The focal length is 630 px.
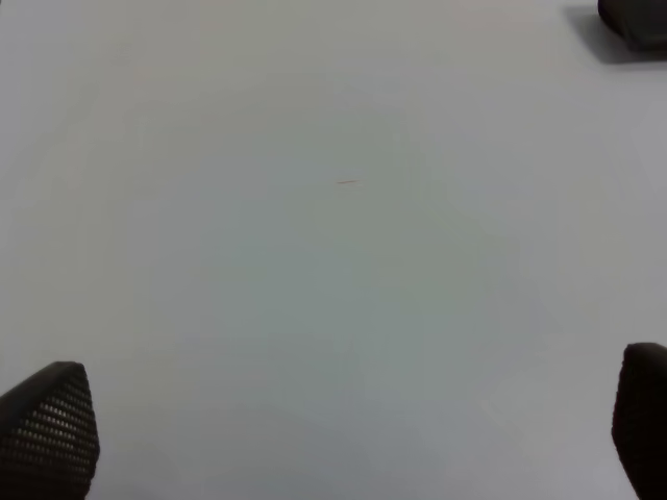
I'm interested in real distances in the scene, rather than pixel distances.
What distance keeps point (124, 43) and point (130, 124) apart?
9.8 centimetres

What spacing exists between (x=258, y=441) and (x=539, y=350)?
0.17 metres

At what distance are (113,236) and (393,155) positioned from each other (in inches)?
8.22

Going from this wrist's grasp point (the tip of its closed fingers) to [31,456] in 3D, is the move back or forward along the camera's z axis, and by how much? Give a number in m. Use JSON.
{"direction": "back", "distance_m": 0.024}

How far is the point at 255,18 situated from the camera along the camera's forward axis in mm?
565

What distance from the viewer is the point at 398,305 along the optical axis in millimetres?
406

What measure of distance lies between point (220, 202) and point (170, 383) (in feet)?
0.45

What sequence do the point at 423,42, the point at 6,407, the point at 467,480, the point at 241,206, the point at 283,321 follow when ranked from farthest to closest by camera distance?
the point at 423,42 > the point at 241,206 > the point at 283,321 > the point at 467,480 > the point at 6,407

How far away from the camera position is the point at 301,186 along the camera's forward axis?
0.46 metres

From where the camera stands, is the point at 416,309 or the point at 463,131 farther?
the point at 463,131

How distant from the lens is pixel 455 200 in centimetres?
45.1

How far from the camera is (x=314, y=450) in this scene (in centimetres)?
35.7

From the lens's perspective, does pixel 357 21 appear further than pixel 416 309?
Yes

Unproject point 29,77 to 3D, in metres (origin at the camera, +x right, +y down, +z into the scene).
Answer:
(-0.252, -0.143, 0.528)

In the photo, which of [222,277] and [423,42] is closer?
[222,277]

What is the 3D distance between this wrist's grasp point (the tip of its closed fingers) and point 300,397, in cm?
26.2

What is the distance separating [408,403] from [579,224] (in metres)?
0.18

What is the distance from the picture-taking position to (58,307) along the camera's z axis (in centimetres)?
41.0

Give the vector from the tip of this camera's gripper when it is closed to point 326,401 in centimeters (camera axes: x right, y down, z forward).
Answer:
(-0.9, 6.0, 25.3)

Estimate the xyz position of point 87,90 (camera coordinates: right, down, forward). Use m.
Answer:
(-0.202, -0.130, 0.519)

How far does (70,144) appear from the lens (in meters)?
0.49

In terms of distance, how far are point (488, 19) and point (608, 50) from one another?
0.10 meters

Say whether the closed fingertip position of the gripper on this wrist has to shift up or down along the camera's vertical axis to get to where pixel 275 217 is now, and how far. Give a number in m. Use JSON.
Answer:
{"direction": "up", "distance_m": 0.052}

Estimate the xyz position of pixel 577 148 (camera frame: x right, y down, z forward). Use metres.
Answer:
(0.179, -0.076, 0.475)

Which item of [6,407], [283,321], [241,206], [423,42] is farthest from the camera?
[423,42]

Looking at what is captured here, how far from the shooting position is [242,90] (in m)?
0.52

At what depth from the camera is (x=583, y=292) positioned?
0.41 m
